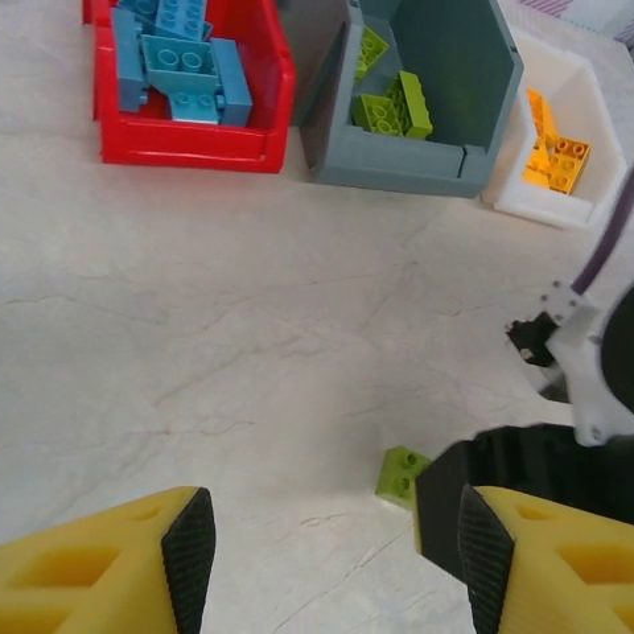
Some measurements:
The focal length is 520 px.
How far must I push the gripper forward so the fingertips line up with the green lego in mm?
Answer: ~185 mm
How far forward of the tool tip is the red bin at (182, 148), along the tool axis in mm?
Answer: ~281 mm
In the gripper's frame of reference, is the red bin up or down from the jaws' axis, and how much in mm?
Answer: Up: 25 mm
